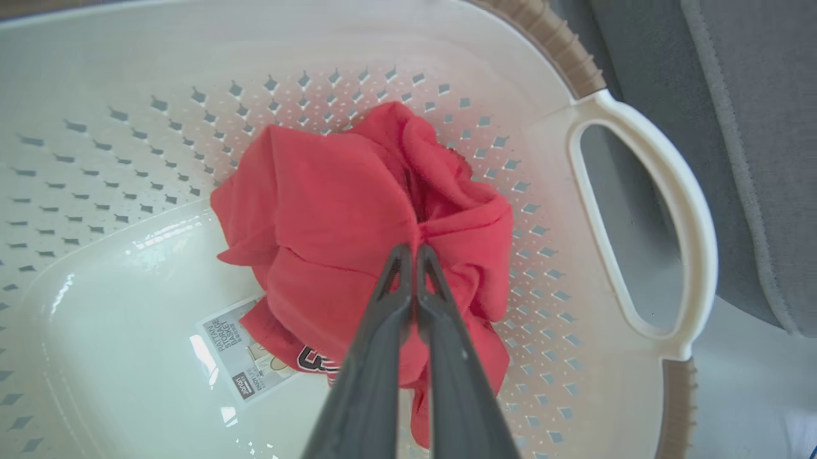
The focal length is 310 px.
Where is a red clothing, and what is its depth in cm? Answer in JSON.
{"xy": [336, 196], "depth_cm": 11.9}
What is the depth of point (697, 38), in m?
0.21
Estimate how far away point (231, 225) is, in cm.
15.7
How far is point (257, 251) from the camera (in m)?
0.15
